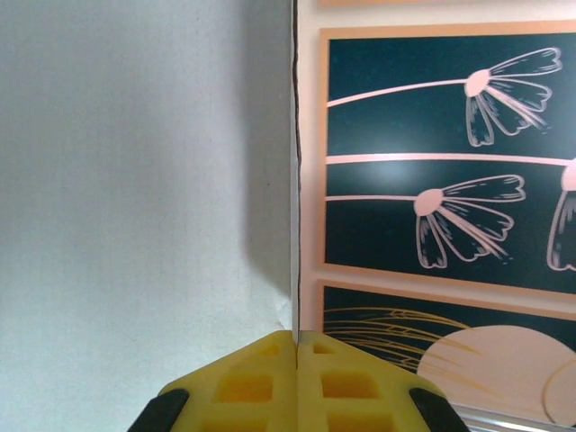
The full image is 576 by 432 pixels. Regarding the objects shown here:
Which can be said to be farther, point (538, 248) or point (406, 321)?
point (406, 321)

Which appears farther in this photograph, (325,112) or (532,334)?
(532,334)

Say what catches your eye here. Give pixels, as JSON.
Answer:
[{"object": "white card", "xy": [135, 180]}]

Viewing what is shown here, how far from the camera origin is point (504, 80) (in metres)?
0.377

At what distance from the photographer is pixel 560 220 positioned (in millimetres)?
427

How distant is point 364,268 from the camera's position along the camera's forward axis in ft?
1.740

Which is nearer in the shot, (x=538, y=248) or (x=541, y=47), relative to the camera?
(x=541, y=47)

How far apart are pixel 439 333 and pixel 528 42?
0.405 metres

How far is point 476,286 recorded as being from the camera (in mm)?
496

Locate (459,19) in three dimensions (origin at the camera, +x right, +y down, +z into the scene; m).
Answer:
(0.177, -0.207, 0.363)

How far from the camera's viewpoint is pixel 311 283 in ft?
1.868

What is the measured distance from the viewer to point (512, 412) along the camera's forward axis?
0.585 m

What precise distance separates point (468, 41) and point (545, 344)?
1.422 feet

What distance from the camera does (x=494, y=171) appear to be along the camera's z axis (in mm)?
422

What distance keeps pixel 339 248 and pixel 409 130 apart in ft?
0.638

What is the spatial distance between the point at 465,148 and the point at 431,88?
8.3 cm

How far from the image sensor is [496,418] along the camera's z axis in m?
0.593

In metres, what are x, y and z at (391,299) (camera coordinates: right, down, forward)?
(0.158, 0.122, 0.544)
